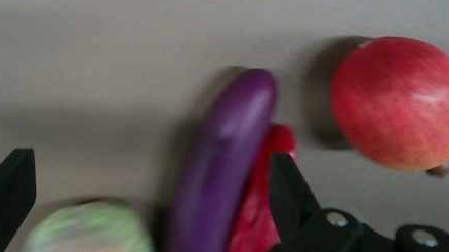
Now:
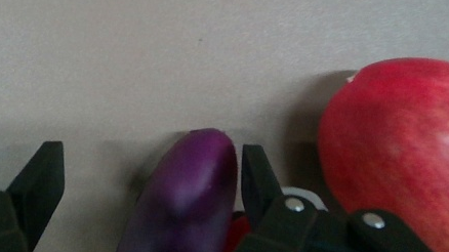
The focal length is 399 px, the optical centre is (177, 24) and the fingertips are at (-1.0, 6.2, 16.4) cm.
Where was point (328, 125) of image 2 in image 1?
[342, 76]
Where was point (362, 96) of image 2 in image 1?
[369, 62]
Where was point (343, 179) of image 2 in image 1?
[347, 113]
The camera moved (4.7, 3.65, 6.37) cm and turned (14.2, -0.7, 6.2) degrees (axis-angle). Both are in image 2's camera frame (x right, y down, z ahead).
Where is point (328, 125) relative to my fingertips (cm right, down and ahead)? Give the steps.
Same point in image 1: (342, 76)
Lens distortion: small
Corrected for the turn = (342, 76) rotated by (-14.2, 0.7, -6.2) degrees = (369, 162)
Disparity in x = 369 - 328 = 41 px
Pixels from centre = 369 - 177 = 192 px
Depth = (focal length * move right - pixels from centre * move ahead) / disparity = (399 * 4.7 - 192 * 6.37) / 41 = (1875.3 - 1223.04) / 41 = 652.26 / 41 = 15.9 cm
Right of the camera = (x - centre x) * depth / focal length = (328 - 177) * 15.9 / 399 = 6.0 cm
Down from the camera = (y - centre y) * depth / focal length = (125 - 24) * 15.9 / 399 = 4.0 cm
Offset = (right, down, depth) - fingertips = (6.0, 4.0, 15.9) - (-1.0, 6.2, 16.4) = (7.0, -2.2, -0.5) cm
Is that point where the fingertips would close? no
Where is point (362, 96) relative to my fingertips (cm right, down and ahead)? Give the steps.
Same point in image 1: (369, 62)
Lens distortion: small
Corrected for the turn = (369, 62) rotated by (-14.2, 0.7, -6.2) degrees = (394, 144)
Disparity in y = 144 - 96 = 48 px
Pixels from centre = 144 - 24 = 120 px
Depth = (focal length * move down - pixels from centre * move ahead) / disparity = (399 * 3.65 - 120 * 6.37) / 48 = (1456.35 - 764.4) / 48 = 691.95 / 48 = 14.4 cm
Right of the camera = (x - centre x) * depth / focal length = (362 - 177) * 14.4 / 399 = 6.7 cm
Down from the camera = (y - centre y) * depth / focal length = (96 - 24) * 14.4 / 399 = 2.6 cm
Offset = (right, down, depth) - fingertips = (6.7, 2.6, 14.4) - (-1.0, 6.2, 16.4) = (7.7, -3.6, -2.0) cm
Is that point where the fingertips would close? no
